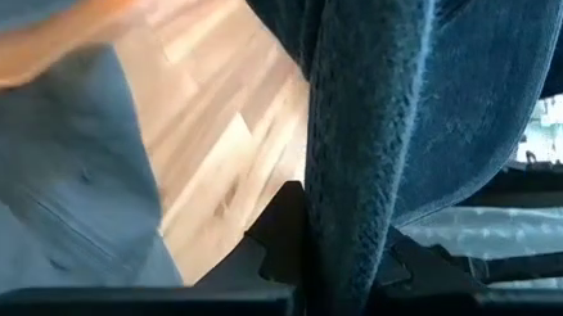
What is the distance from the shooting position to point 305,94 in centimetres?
60.7

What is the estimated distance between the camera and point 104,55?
0.237m

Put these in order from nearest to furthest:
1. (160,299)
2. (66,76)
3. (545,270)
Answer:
1. (160,299)
2. (66,76)
3. (545,270)

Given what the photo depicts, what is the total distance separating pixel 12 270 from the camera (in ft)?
0.629

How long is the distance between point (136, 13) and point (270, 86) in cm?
21.7

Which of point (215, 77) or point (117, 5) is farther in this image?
point (215, 77)

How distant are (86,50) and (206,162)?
0.184 metres

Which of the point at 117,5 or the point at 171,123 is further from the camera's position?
the point at 171,123

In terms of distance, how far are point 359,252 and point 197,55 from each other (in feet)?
1.187

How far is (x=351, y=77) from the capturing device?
63mm

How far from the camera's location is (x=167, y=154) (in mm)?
356

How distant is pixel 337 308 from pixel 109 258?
19.3 centimetres

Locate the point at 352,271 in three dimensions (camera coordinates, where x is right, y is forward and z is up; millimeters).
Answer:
(11, 66, -18)

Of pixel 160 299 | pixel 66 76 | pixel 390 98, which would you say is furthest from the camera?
pixel 66 76

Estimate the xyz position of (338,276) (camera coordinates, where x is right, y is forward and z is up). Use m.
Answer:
(0.009, 0.068, -0.019)

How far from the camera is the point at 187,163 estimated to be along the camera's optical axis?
0.378 meters

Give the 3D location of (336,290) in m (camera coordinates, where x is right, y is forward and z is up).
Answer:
(0.009, 0.068, -0.021)

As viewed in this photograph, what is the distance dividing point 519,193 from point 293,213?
0.665 m

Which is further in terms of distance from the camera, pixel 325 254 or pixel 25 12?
pixel 25 12

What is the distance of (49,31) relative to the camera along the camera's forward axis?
23.8 cm

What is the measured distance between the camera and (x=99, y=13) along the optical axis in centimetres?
25.1

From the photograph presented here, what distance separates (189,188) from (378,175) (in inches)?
13.04

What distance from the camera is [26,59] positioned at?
22.2 centimetres
